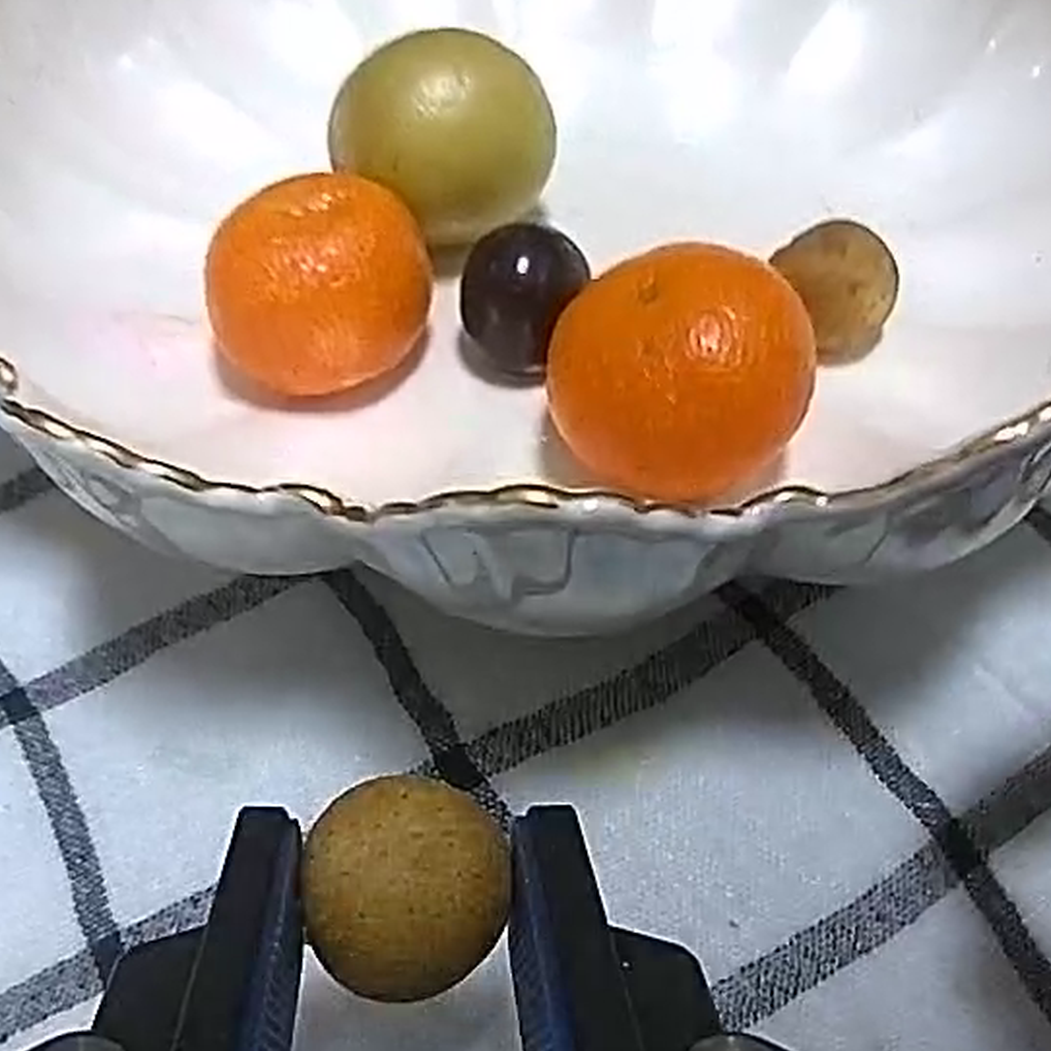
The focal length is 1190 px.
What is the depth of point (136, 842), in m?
0.18
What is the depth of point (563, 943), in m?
0.10
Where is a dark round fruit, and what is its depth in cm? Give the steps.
Location: (518, 274)
Edges: (483, 357), (548, 227)
Span in pixels = sqrt((548 - 483)**2 + (357 - 227)**2) = 145 px
Physical span ~ 2.8 cm
Distance = focal length * physical span / span in pixels = 1190 * 2.8 / 145 = 23.0 cm
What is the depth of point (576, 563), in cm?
13.8
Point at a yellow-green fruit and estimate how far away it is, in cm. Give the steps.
Location: (443, 117)
Edges: (364, 62), (538, 199)
Span in pixels = sqrt((538 - 364)**2 + (199 - 62)**2) = 221 px
Physical span ~ 4.6 cm
Distance = focal length * physical span / span in pixels = 1190 * 4.6 / 221 = 24.8 cm
